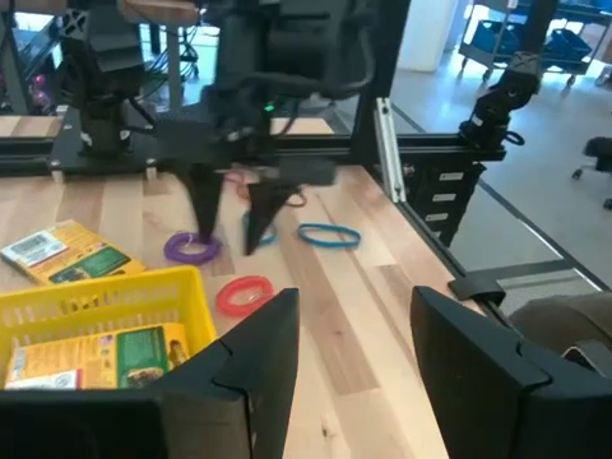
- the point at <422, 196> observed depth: 714 mm
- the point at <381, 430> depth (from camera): 297 mm
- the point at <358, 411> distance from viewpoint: 308 mm
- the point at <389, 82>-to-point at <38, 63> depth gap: 1454 mm
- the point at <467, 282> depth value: 433 mm
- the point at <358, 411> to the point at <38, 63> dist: 2366 mm
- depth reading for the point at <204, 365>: 65 mm
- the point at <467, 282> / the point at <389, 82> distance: 304 mm
